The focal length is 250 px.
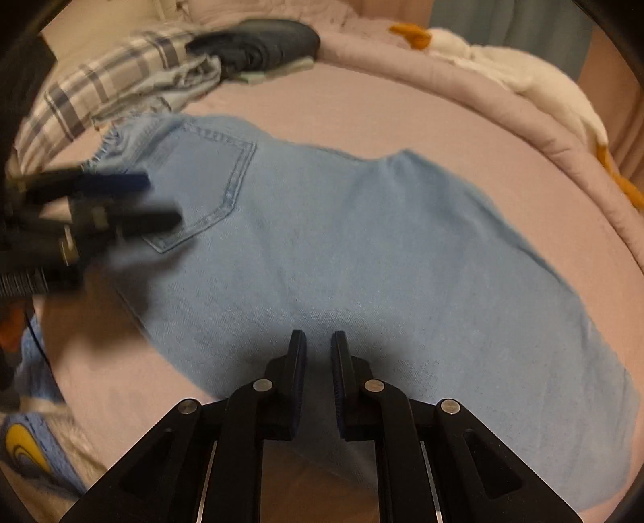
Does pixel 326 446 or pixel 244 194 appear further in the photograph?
pixel 244 194

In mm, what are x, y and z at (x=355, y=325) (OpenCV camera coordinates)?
(18, 28, 127)

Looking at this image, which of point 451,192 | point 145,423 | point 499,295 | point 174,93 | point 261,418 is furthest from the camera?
point 174,93

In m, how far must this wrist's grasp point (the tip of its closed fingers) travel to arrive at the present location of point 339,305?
0.021

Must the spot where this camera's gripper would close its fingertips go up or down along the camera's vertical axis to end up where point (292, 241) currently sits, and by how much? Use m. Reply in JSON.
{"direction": "up", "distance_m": 0.054}

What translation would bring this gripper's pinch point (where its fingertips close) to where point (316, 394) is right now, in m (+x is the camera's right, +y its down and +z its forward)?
(-0.003, 0.021, -0.022)

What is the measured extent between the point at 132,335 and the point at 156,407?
0.154 feet

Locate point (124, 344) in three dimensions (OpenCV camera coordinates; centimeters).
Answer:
(-12.1, 4.5, 11.3)

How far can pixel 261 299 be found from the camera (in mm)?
129

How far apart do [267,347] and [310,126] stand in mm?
231

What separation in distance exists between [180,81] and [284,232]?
0.287 meters

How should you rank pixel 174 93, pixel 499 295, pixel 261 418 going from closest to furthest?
pixel 261 418
pixel 499 295
pixel 174 93

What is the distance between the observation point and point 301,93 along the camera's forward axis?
0.293 metres

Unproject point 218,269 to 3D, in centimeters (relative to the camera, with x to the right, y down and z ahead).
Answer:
(-5.9, -0.1, 13.6)

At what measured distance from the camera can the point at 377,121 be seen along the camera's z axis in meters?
0.256

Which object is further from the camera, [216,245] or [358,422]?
[216,245]

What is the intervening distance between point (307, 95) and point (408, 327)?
1.078 ft

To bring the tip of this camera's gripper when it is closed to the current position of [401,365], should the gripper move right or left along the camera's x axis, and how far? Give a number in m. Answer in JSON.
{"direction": "right", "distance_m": 0.041}

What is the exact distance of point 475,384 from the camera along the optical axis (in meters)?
0.112

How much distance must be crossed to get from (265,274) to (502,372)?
157 mm

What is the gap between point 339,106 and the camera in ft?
0.890

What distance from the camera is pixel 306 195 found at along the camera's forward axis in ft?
0.530

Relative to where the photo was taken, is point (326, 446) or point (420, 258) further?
point (420, 258)

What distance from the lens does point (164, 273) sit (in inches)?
5.14

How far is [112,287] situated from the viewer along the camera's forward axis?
0.417 feet

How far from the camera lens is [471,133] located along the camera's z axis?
0.918 ft

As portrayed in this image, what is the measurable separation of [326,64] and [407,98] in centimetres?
22.7
